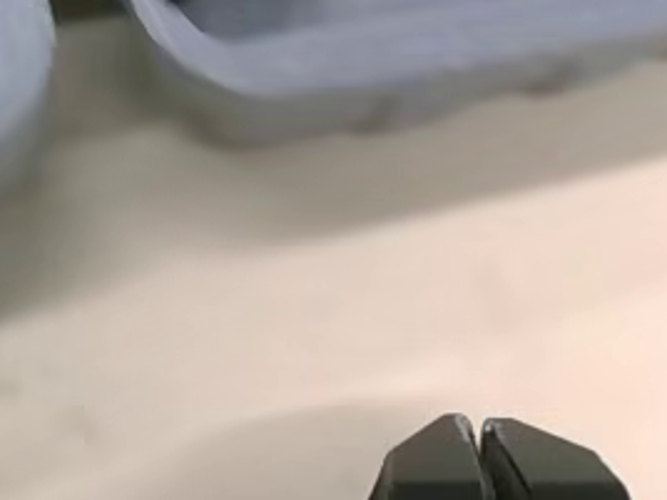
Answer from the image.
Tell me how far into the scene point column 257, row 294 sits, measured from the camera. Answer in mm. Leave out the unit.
117

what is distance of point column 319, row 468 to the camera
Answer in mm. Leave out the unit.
112

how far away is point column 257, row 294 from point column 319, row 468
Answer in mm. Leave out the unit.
22

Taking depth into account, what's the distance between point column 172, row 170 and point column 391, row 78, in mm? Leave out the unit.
29

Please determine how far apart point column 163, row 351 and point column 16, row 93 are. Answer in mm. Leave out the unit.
32

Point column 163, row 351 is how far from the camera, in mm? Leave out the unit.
112

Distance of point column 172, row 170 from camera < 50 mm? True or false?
False.

